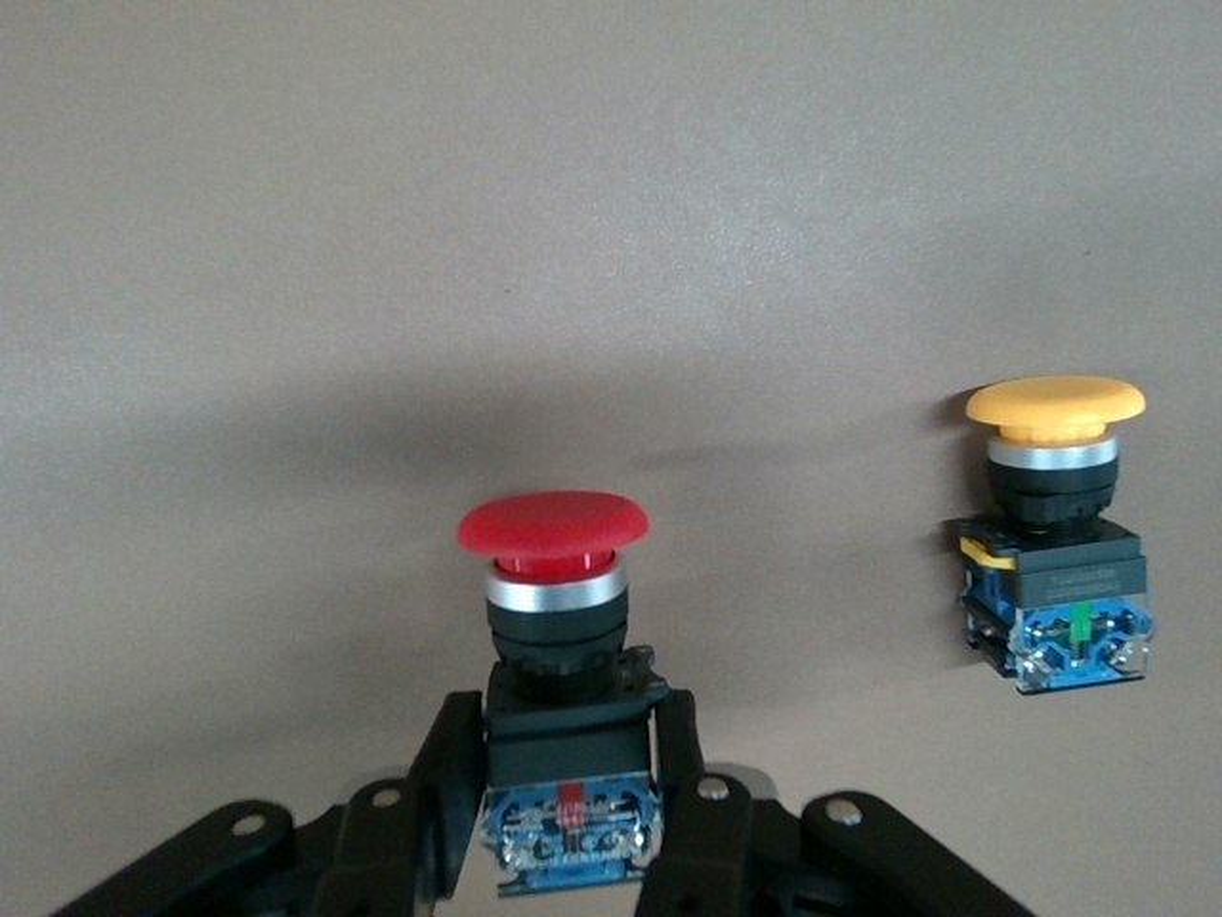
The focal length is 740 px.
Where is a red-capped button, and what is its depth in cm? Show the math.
Position in the image: (554, 535)
Edge pixels: (459, 537), (638, 537)
Apparent span = 638 - 459 = 179 px
True span: about 3.6 cm
Distance from the camera = focal length * true span / apparent span = 740 * 3.6 / 179 = 14.9 cm
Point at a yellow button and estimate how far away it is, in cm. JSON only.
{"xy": [1041, 409], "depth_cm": 17.4}
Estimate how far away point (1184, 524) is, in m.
0.209
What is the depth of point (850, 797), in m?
0.109
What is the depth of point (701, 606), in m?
0.209
